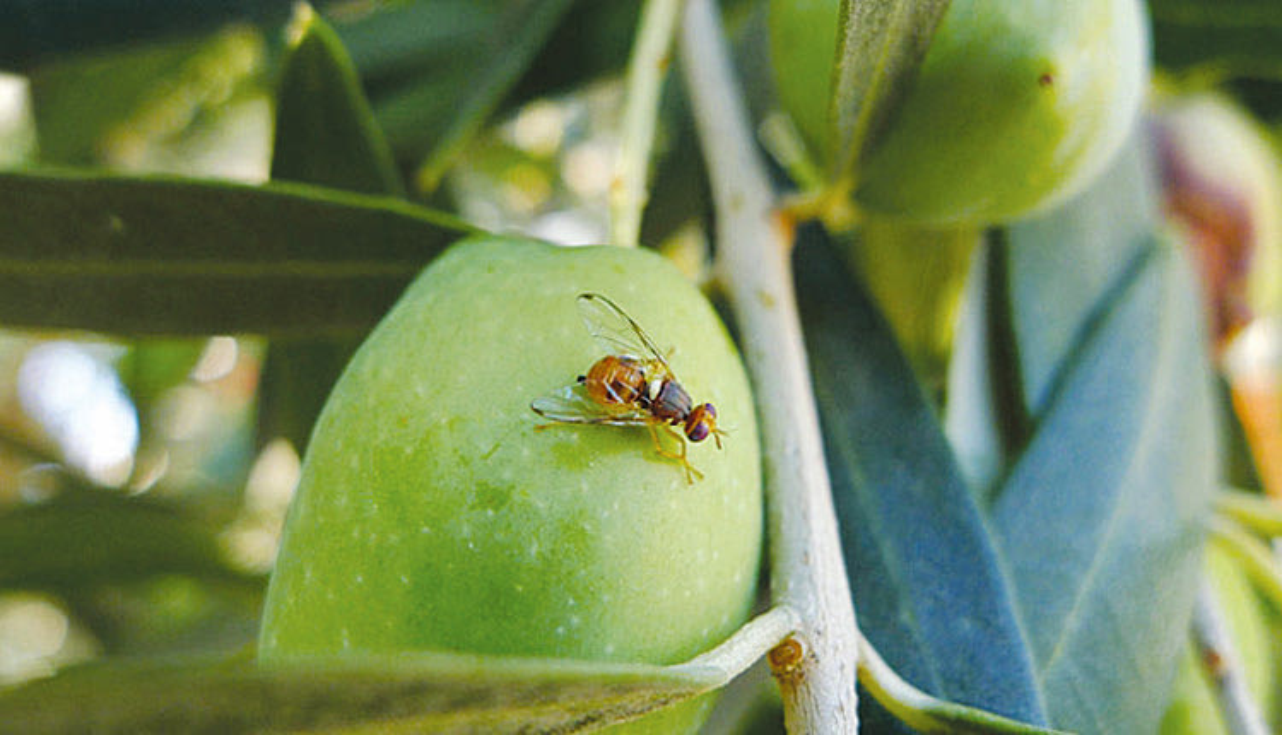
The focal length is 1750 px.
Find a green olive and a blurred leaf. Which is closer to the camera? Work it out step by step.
Green olive: pixel (518, 482), depth ≈ 5.8 cm
Blurred leaf: pixel (1113, 503), depth ≈ 8.0 cm
Compare the depths: 5.8 < 8.0
Answer: green olive
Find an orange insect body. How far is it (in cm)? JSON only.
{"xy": [629, 385], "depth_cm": 6.0}
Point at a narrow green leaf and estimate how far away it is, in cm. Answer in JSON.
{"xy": [906, 510], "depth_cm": 7.4}
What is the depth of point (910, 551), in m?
0.072
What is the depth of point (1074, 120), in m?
0.073
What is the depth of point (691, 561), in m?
0.060
